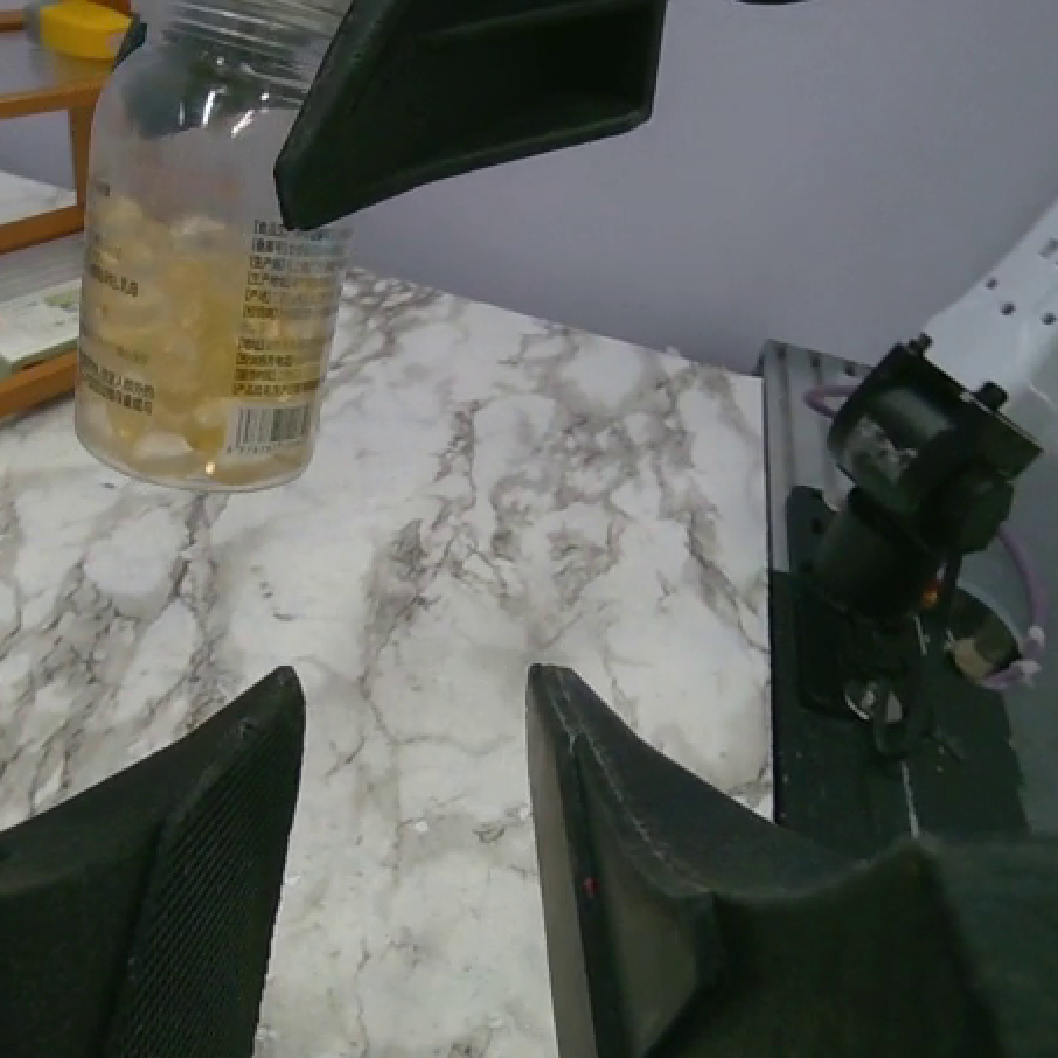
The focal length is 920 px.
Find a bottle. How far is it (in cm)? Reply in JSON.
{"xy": [209, 304], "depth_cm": 16.5}
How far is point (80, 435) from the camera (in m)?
0.184
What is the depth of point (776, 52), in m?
0.634
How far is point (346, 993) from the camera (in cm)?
32.4
